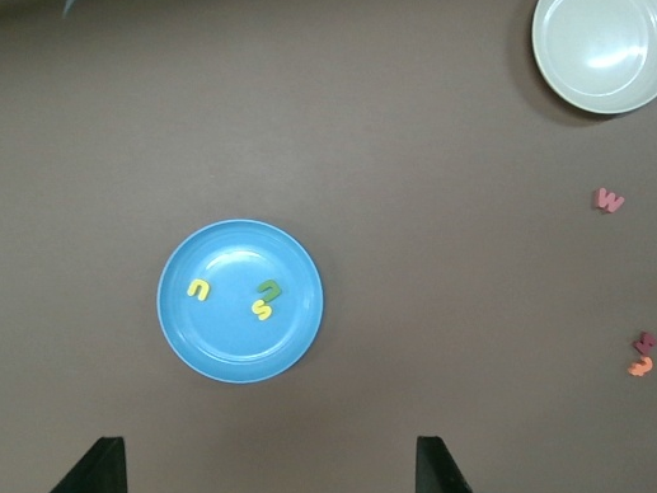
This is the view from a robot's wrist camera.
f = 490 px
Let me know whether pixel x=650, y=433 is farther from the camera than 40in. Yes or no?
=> no
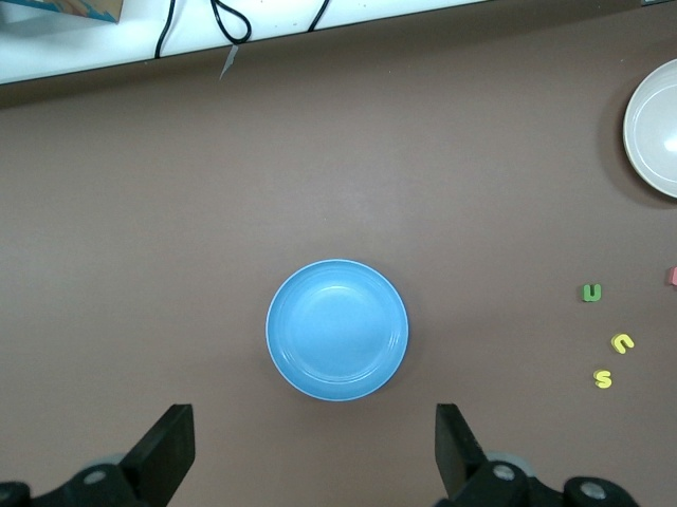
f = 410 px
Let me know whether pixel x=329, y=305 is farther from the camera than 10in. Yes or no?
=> yes
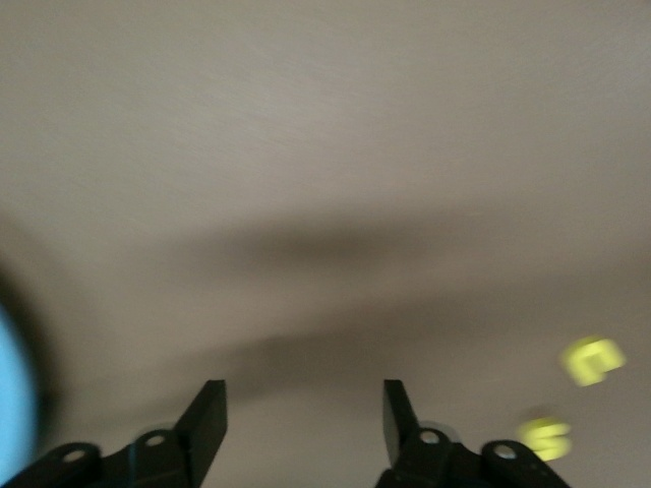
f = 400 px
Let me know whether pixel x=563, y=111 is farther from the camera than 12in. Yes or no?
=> no
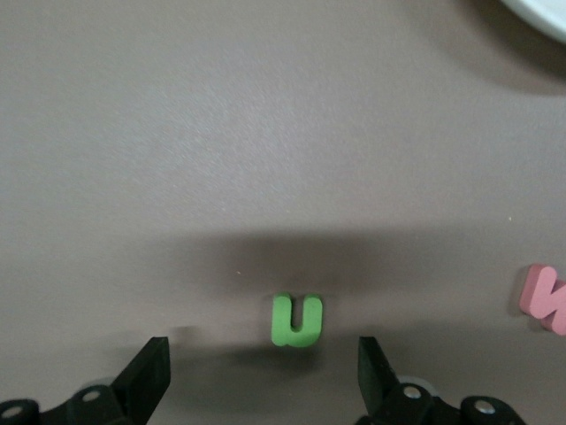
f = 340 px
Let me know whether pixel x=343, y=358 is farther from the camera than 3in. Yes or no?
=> yes
